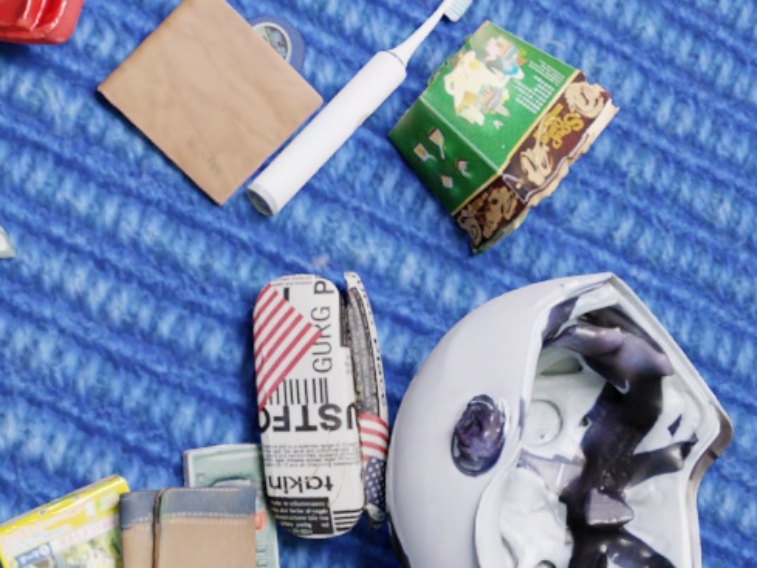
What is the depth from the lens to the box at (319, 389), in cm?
91.0
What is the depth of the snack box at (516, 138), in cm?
95.7
